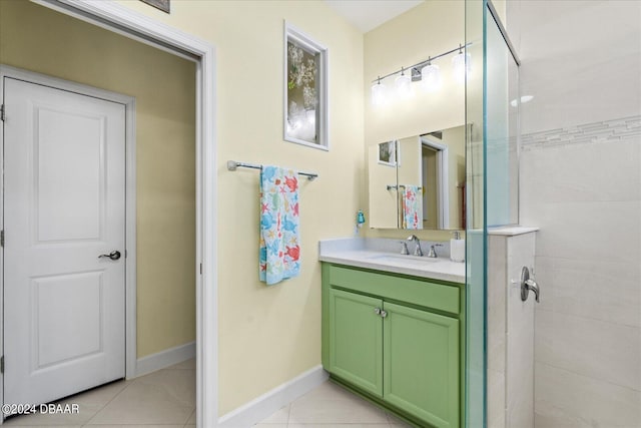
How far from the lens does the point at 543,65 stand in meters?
1.57

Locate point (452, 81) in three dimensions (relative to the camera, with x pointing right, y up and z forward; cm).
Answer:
(89, 89, 201)

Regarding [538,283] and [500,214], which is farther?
[538,283]

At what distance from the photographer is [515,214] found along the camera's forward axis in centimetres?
157

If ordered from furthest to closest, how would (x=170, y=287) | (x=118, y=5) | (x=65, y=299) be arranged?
(x=170, y=287) > (x=65, y=299) > (x=118, y=5)

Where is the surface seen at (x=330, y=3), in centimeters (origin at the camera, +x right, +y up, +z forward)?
(7, 155, 220)

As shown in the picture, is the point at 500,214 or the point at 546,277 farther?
the point at 546,277

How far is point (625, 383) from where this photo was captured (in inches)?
53.0

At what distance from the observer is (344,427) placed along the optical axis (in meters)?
1.65

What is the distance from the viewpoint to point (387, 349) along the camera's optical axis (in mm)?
1718

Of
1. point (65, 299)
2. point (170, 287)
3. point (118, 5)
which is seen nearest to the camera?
point (118, 5)

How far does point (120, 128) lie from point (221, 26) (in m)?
1.15

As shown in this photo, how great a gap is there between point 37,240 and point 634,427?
129 inches

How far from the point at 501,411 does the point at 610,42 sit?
1.70m

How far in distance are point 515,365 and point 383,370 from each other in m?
0.70

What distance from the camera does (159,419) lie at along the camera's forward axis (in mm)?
1738

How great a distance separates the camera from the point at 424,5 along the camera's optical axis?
7.04 feet

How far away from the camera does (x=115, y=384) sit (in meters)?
2.12

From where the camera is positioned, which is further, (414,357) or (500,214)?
(414,357)

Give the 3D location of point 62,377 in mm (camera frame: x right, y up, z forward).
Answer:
(-1665, -1054, 1927)

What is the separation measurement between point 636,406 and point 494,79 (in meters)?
1.56

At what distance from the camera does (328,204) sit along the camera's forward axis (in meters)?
2.19

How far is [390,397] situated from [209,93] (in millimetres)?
1925
